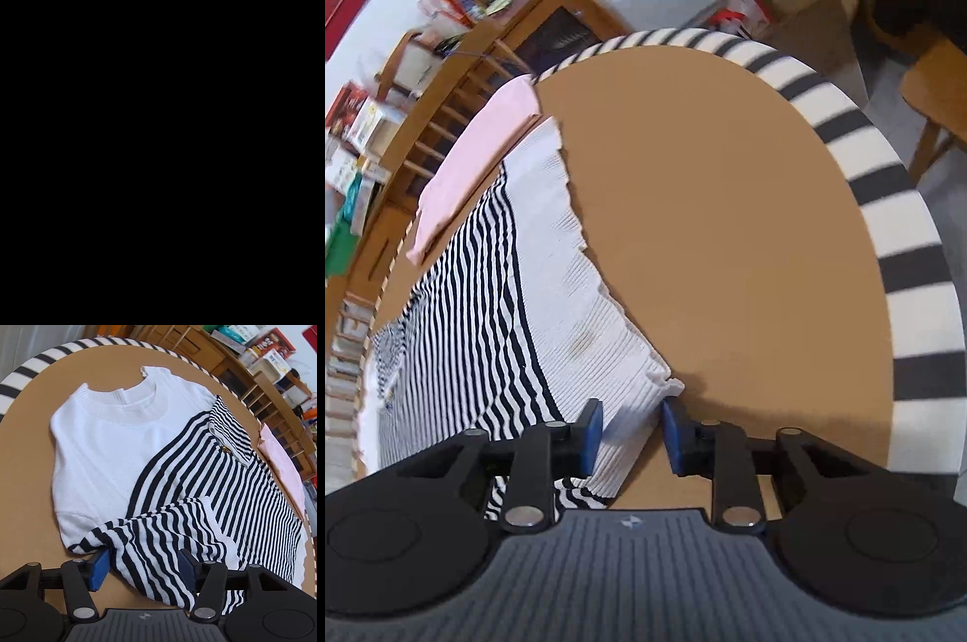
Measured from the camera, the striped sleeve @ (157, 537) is 18 centimeters away.
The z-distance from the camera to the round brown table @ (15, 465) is 15 centimeters.
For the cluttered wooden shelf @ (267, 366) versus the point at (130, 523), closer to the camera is the point at (130, 523).
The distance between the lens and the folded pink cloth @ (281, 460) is 58 centimeters.
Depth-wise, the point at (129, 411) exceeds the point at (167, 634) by 20 centimeters.
